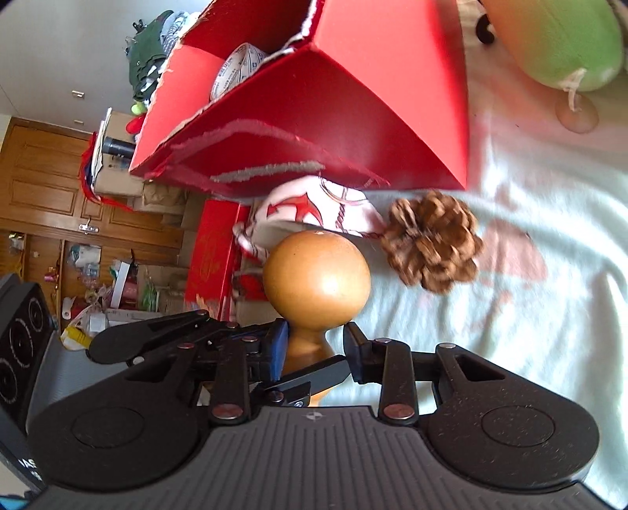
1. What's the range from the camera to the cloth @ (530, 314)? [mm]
120 mm
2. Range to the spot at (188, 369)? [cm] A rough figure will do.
7 cm
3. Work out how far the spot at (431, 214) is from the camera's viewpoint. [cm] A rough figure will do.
14 cm
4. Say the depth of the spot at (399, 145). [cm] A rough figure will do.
12 cm
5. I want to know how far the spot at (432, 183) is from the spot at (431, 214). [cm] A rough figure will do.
3 cm
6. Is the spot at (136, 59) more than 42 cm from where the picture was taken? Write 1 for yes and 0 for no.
1
